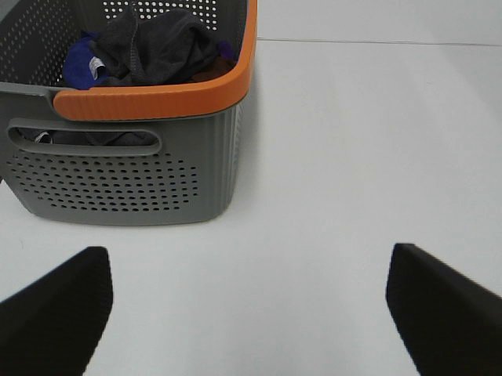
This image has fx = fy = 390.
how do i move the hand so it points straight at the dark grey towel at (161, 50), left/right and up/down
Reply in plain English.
The planar move that aligns the end effector with the dark grey towel at (161, 50) is 0.101 meters left and 0.042 meters up.
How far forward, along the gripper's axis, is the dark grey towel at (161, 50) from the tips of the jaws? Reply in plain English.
Only counting the approach direction, the dark grey towel at (161, 50) is forward of the fingertip plane by 0.389 meters.
